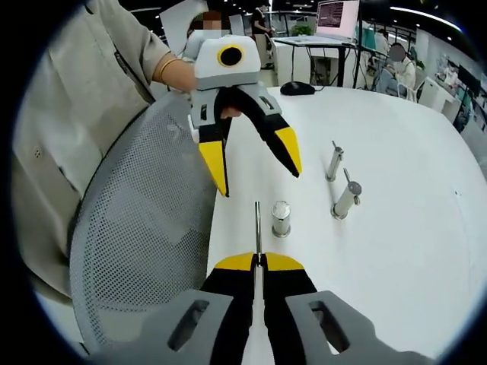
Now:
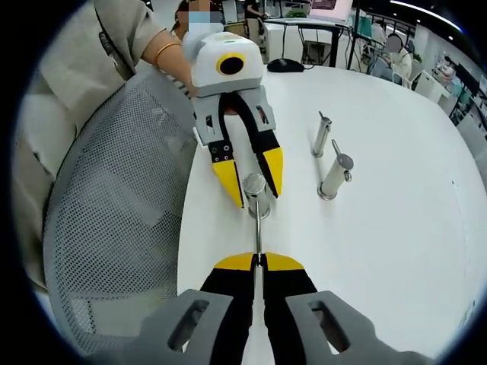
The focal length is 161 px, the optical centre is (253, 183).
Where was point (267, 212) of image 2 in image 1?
[288, 232]
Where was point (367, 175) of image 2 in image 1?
[374, 194]
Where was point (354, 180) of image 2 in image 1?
[363, 203]
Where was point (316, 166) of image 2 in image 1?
[330, 189]
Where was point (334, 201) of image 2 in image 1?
[345, 220]
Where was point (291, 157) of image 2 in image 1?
[306, 180]
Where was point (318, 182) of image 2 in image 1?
[331, 203]
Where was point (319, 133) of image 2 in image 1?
[332, 161]
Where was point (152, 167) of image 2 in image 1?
[177, 189]
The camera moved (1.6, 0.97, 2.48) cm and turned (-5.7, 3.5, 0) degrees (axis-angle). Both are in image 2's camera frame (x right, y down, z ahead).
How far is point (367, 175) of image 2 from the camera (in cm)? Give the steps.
In image 1: (374, 194)
Lens distortion: too large to triangulate
Depth by eye ≈ 19.2 cm
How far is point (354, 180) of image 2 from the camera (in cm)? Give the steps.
In image 1: (363, 203)
Lens distortion: too large to triangulate
Depth by eye ≈ 19.1 cm
